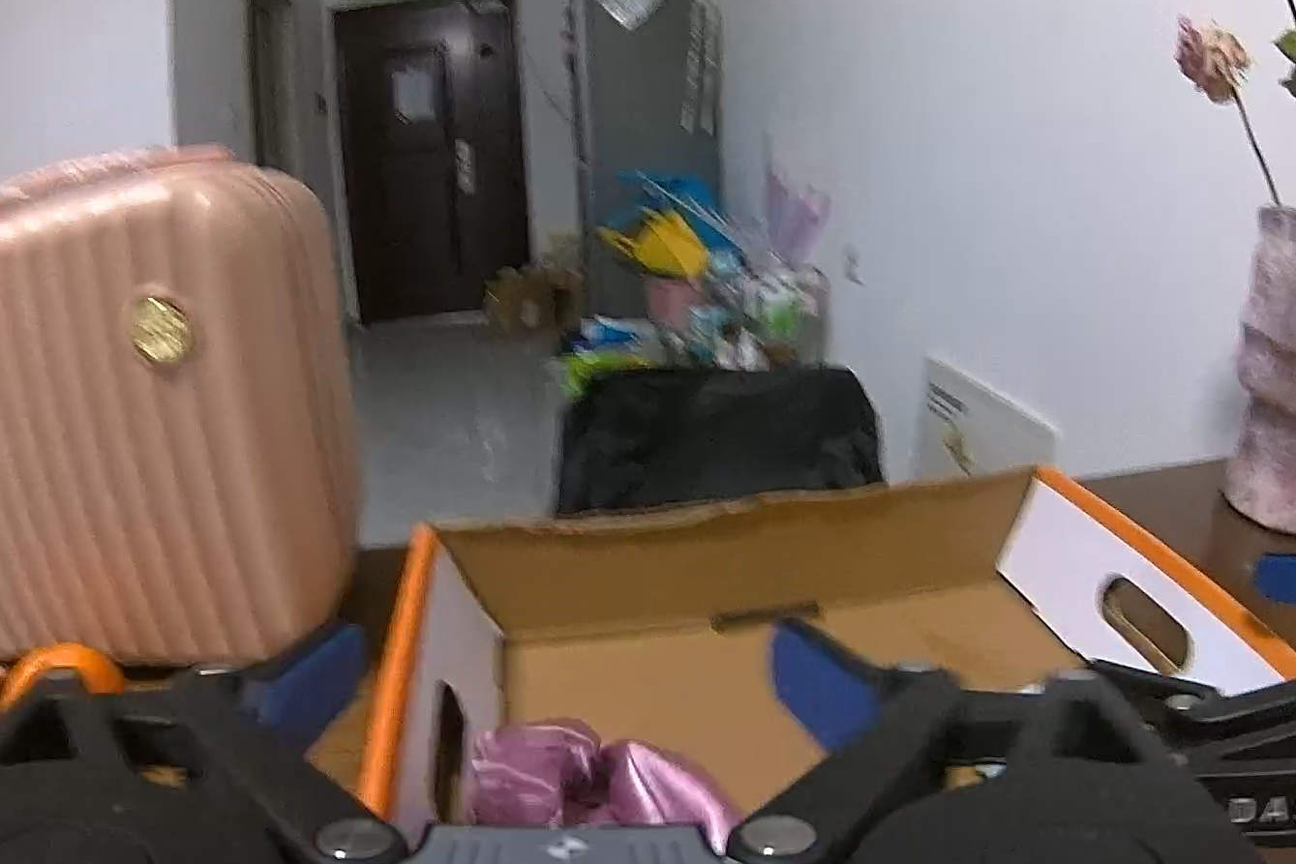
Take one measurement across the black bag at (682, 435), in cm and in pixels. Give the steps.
Physical size: about 48.0 cm
Edge pixels: (562, 447), (875, 416)
Apparent size = sqrt((875 - 562)^2 + (447 - 416)^2) = 315 px
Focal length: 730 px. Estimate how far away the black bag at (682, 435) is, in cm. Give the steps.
Distance = focal length * physical size / apparent size = 730 * 48.0 / 315 = 111.2 cm
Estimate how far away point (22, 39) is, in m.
1.766
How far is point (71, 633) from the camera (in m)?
0.292
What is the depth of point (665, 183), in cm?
239.9
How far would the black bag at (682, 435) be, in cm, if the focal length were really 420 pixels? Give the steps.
Distance = focal length * physical size / apparent size = 420 * 48.0 / 315 = 64.0 cm
